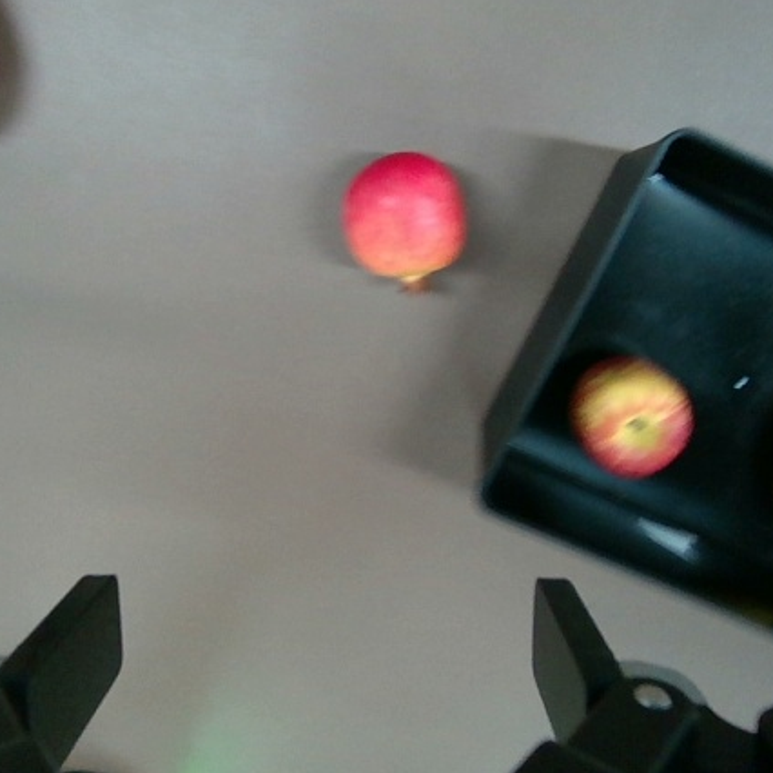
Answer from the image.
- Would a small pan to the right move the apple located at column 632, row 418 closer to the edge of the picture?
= no
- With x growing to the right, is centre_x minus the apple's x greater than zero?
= no
